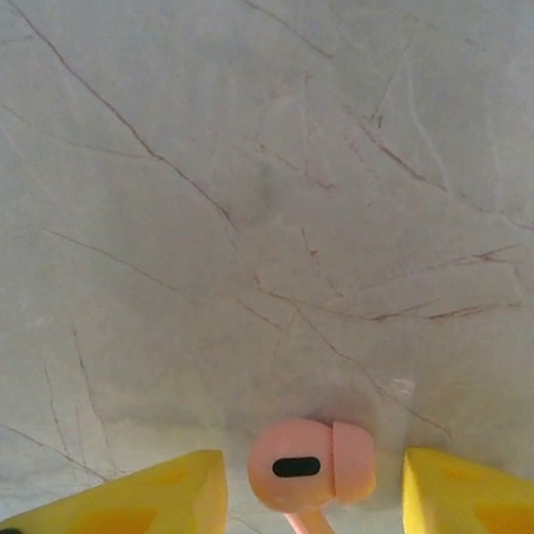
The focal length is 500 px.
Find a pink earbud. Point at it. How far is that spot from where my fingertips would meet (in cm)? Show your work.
Where the fingertips would meet: pixel (311, 475), depth ~ 9.3 cm
Pink earbud: pixel (305, 463), depth ~ 8.0 cm
Forward = object depth - fingertip depth = 8.0 - 9.3 = -1.3 cm
Right of the fingertips ~ -0.1 cm
Down from the fingertips ~ -0.7 cm
Straight-line distance = sqrt(forward**2 + right**2 + down**2) = sqrt((-1.3)**2 + (-0.1)**2 + (-0.7)**2) = 1.5 cm
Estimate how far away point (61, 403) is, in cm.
9.8
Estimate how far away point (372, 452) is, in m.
0.09
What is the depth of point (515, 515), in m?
0.07
